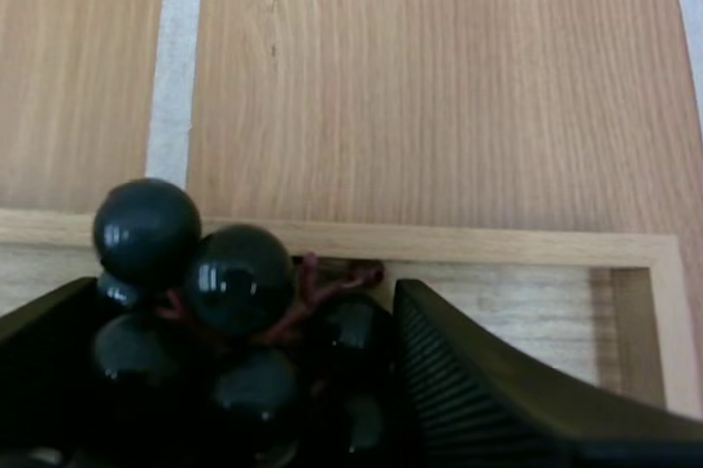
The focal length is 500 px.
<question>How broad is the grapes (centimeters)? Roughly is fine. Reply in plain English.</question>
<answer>Close to 2 cm.</answer>
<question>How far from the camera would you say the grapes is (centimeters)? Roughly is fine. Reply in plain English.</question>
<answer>I'd say 9 cm.</answer>
